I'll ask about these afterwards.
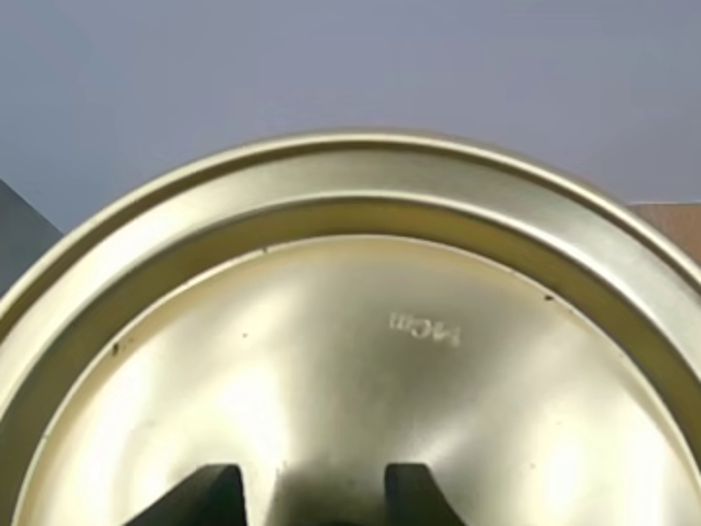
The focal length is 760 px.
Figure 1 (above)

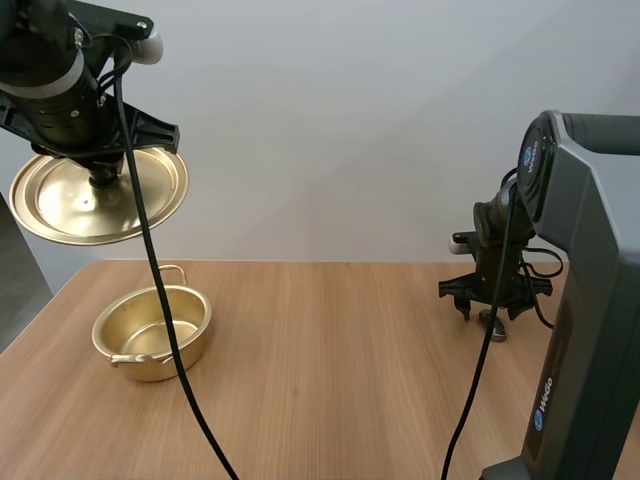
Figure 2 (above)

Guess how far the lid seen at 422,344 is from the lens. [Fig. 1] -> It's roughly 14.8 cm from the lens.
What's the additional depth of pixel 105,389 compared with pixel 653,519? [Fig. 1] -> Pixel 105,389 sits 2.4 cm further back.
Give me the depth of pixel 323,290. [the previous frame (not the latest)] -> I'd estimate 15.4 cm.
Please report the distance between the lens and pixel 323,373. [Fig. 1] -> Depth: 14.9 cm.
